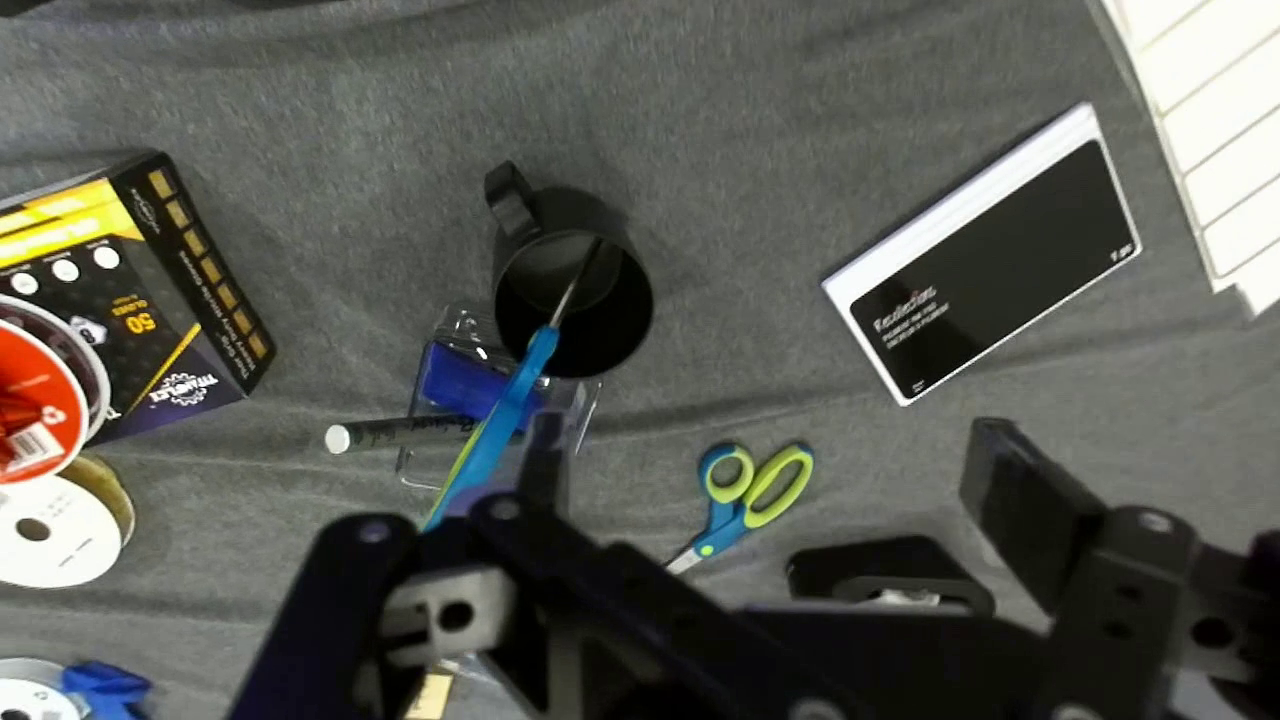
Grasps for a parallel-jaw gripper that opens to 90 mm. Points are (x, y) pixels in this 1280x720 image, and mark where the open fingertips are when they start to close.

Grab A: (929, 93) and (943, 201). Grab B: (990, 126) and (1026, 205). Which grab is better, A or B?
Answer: B

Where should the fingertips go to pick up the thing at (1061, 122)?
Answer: [[984, 142], [1008, 200]]

